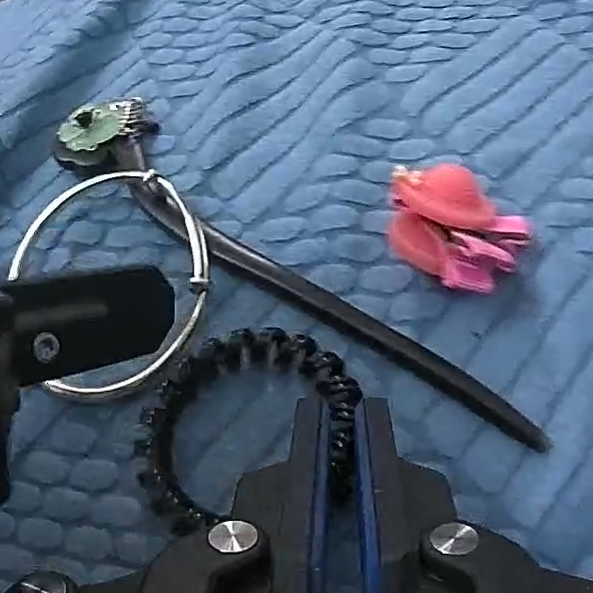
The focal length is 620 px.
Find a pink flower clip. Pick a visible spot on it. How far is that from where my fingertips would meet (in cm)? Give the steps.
Where the fingertips would meet: pixel (337, 426), depth: about 12.9 cm
Pink flower clip: pixel (453, 226), depth: about 14.1 cm
Ahead = object depth - fingertip depth = 14.1 - 12.9 = 1.2 cm
Right of the fingertips: about 2.7 cm
Down from the fingertips: about -4.3 cm
Total distance = sqrt(ahead^2 + right^2 + down^2) = sqrt(1.2^2 + 2.7^2 + (-4.3)^2) = 5.2 cm
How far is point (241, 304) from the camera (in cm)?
15.5
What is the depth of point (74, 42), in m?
0.209
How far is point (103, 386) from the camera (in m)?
0.148
